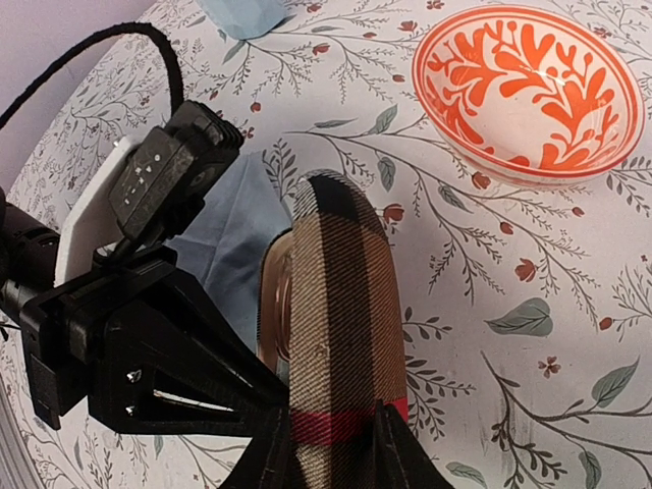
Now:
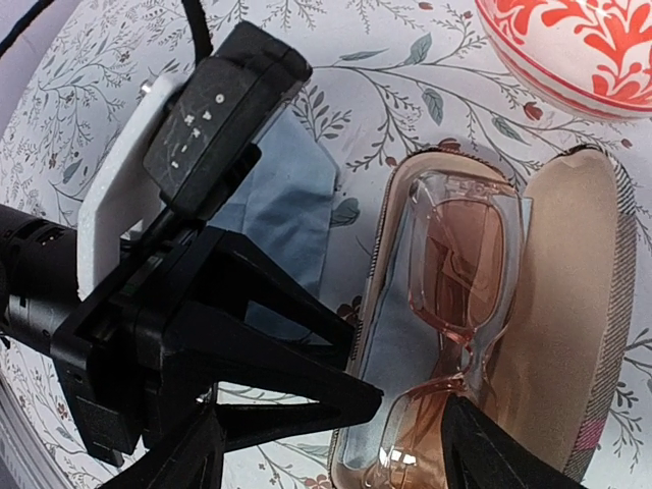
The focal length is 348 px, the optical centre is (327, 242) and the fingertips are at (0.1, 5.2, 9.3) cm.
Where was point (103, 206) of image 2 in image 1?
[79, 223]
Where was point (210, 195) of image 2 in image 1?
[150, 228]
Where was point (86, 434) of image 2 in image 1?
[34, 391]
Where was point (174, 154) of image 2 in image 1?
[127, 194]
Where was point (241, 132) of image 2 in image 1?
[168, 184]
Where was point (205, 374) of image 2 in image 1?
[134, 352]
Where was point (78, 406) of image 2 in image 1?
[31, 363]
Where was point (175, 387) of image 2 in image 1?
[112, 358]
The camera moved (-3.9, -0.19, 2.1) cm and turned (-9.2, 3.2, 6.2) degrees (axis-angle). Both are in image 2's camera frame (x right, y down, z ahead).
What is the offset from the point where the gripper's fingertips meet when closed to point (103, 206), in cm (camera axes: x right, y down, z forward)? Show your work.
Match in image 1: (79, 223)
Lens distortion: too large to triangulate
Depth by eye ~ 8.1 cm
Right of the camera ~ -6.1 cm
Down from the camera ~ -1.0 cm
Offset = (right, down, depth) - fingertips = (-6.1, -1.0, 8.1) - (0.1, 5.2, 9.3) = (-6.2, -6.2, -1.2) cm
Would closing now pinch that exact spot? no
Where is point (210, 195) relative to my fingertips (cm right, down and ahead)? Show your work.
Match in image 1: (150, 228)
Lens distortion: too large to triangulate
Depth by eye ~ 8.7 cm
Right of the camera ~ -3.1 cm
Down from the camera ~ -1.2 cm
Offset = (right, down, depth) - fingertips = (-3.1, -1.2, 8.7) - (0.1, 5.2, 9.3) = (-3.2, -6.4, -0.6) cm
Would closing now pinch that exact spot? no
